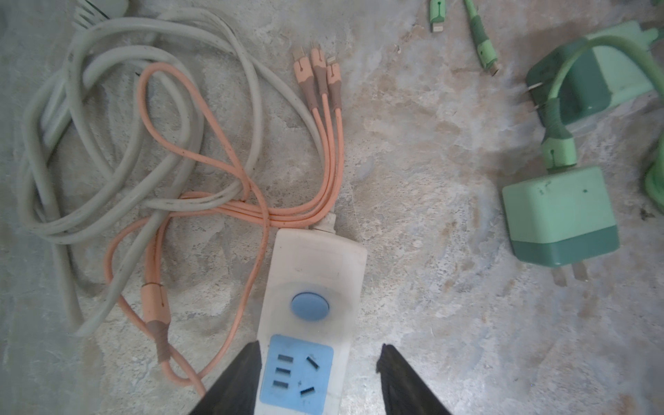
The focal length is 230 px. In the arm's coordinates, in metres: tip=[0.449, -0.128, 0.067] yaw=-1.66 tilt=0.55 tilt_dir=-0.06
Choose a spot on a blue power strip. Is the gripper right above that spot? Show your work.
Blue power strip: pixel (315, 258)
Going straight down, the gripper lands at: (319, 328)
Offset right in the picture ≈ -0.002 m
Offset up in the picture ≈ 0.034 m
Picture right, in the arm's axes = (cos(yaw), sin(yaw)) = (cos(-1.66), sin(-1.66)) = (-0.089, -0.996)
Picture up, in the arm's axes = (-sin(yaw), cos(yaw)) = (0.996, -0.089)
Move = offset right × picture right + offset up × picture up = -0.002 × (-0.089, -0.996) + 0.034 × (0.996, -0.089) = (0.034, -0.001) m
Target = tip + move = (0.449, -0.128) + (0.034, -0.001) = (0.483, -0.129) m
Length of the move = √(0.034² + (-0.001)²) = 0.034 m
Lined up (within 0.02 m)? 0.034 ≥ 0.02, so no
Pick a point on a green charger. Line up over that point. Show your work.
Green charger: pixel (560, 215)
Going straight down, the gripper lands at: (319, 328)
Offset right in the picture ≈ 0.131 m
Offset up in the picture ≈ 0.056 m
Picture right, in the arm's axes = (cos(yaw), sin(yaw)) = (cos(-1.66), sin(-1.66)) = (-0.089, -0.996)
Picture up, in the arm's axes = (-sin(yaw), cos(yaw)) = (0.996, -0.089)
Move = offset right × picture right + offset up × picture up = 0.131 × (-0.089, -0.996) + 0.056 × (0.996, -0.089) = (0.044, -0.135) m
Target = tip + move = (0.449, -0.128) + (0.044, -0.135) = (0.493, -0.263) m
Length of the move = √(0.044² + (-0.135)²) = 0.142 m
Already lined up (within 0.02 m)? 0.142 ≥ 0.02, so no
